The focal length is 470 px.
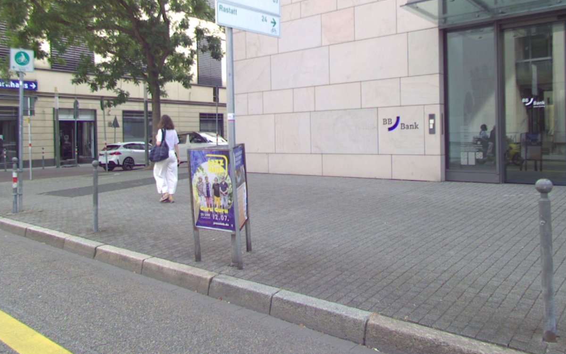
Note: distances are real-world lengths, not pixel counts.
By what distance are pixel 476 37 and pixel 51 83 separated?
2507cm

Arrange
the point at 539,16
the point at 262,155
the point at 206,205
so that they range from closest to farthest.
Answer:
the point at 206,205 < the point at 539,16 < the point at 262,155

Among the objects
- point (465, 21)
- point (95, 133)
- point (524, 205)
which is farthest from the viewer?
point (95, 133)

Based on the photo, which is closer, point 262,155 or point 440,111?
point 440,111

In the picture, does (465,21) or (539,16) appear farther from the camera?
(465,21)

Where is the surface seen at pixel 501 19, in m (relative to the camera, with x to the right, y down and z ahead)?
(4.50, -3.16, 9.70)

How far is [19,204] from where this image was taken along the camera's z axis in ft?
32.2

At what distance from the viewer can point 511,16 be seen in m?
9.55

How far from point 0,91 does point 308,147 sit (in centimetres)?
2062

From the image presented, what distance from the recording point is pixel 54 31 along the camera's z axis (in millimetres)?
16628

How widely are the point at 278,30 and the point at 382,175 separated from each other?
22.2 ft

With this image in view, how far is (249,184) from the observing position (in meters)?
5.32

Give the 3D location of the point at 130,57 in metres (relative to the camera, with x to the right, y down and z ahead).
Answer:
(-6.84, -5.19, 20.49)

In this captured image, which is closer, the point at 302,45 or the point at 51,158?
the point at 302,45

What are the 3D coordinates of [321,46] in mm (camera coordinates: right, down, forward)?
(1013, -3335, 12266)

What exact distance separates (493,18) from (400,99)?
99.9 inches

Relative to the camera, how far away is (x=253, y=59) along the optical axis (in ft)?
45.2

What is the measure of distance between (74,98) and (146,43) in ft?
40.8

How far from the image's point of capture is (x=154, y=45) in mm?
16996

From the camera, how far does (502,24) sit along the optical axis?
32.4 feet

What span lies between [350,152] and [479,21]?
13.5 feet

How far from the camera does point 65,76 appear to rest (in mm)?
27959

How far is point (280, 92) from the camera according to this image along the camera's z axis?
1322 cm
